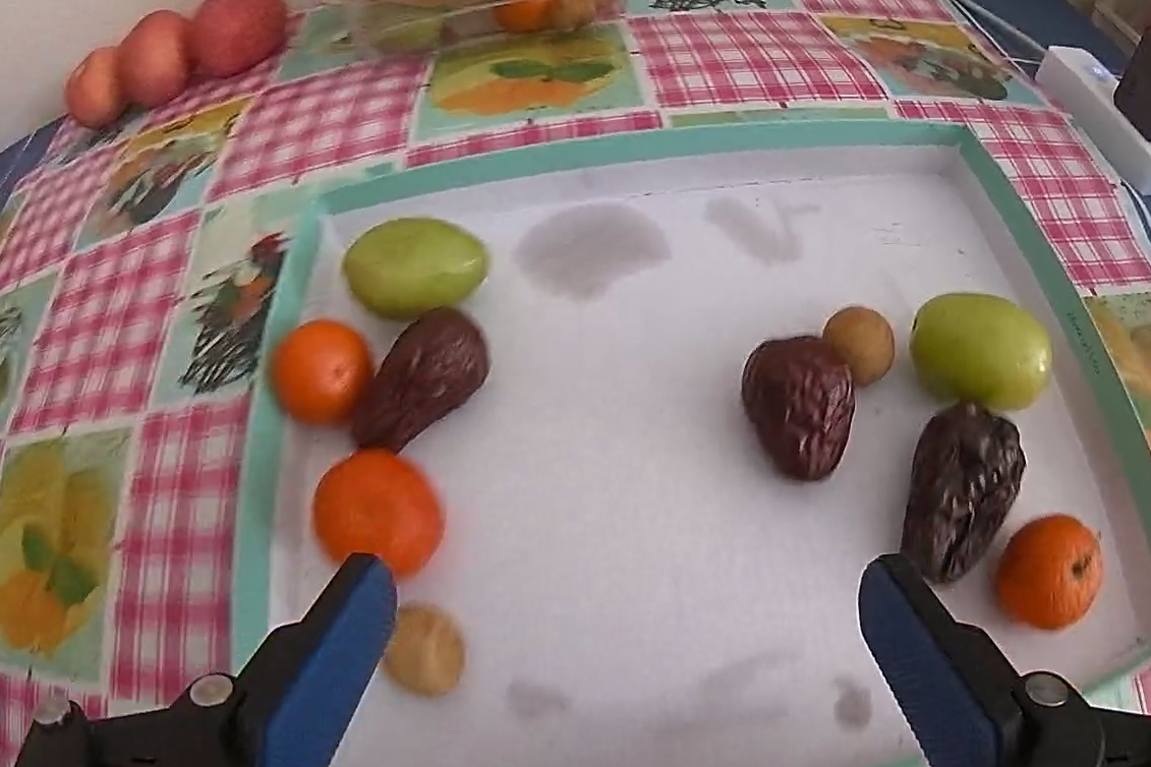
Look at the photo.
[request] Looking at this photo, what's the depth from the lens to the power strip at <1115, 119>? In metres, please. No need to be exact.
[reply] Around 0.26 m.
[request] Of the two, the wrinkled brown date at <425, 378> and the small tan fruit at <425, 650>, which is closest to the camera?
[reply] The small tan fruit is in front.
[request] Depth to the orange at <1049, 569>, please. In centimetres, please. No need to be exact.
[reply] It's about 14 cm away.
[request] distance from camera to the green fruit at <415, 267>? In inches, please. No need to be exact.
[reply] The camera is 8 in from the green fruit at <415, 267>.
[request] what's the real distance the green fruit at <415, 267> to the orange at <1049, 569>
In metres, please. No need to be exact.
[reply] Roughly 0.22 m.
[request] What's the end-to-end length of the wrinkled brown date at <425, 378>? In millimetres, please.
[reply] I'd put the wrinkled brown date at <425, 378> at 53 mm.
